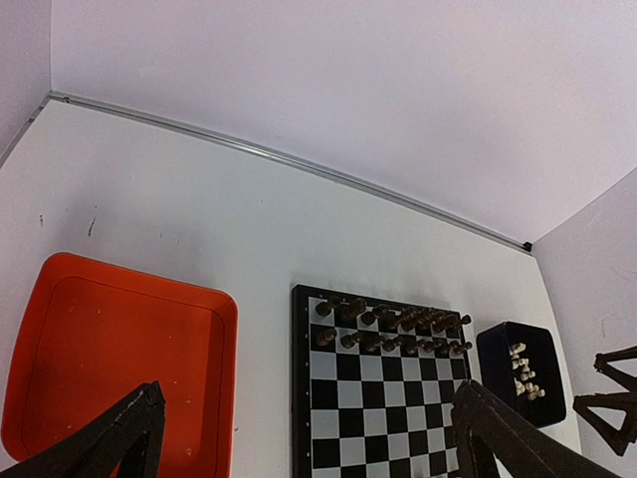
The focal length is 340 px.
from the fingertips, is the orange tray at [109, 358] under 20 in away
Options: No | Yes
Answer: Yes
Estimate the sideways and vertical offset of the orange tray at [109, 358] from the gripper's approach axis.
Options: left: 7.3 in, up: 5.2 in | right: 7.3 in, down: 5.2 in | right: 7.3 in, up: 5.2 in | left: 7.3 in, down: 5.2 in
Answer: left: 7.3 in, down: 5.2 in
